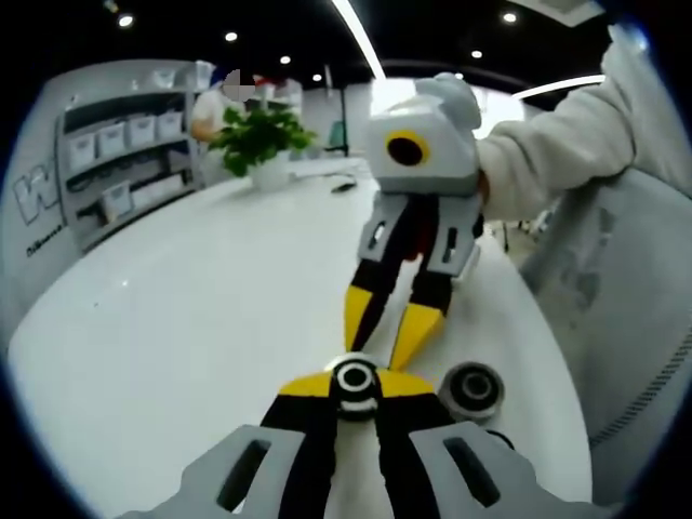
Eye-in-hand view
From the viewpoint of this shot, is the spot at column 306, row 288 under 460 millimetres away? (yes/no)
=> Yes
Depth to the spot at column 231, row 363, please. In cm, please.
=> Approximately 14.6 centimetres
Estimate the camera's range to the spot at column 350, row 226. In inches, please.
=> Approximately 14.7 inches
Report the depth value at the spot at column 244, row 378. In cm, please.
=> Approximately 13.5 centimetres
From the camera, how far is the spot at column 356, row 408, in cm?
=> Approximately 10.6 centimetres
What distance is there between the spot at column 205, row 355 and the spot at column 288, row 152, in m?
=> Approximately 0.724 metres
